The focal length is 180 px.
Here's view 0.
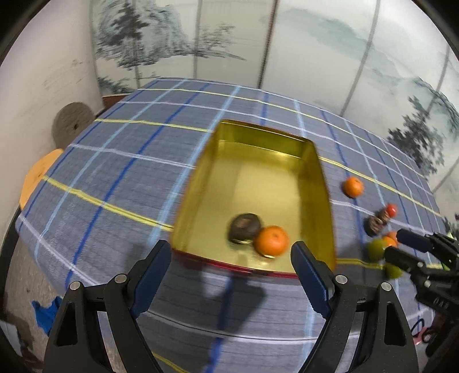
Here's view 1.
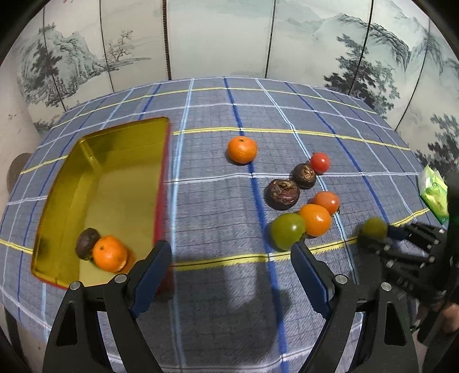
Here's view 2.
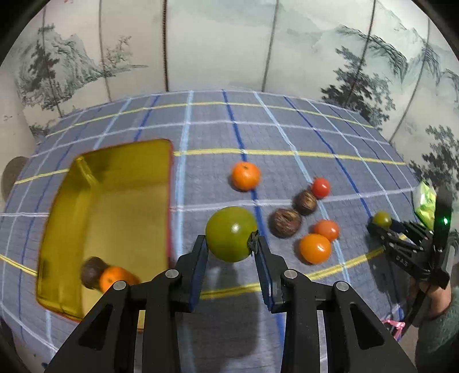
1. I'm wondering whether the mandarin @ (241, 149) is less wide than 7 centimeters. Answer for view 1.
yep
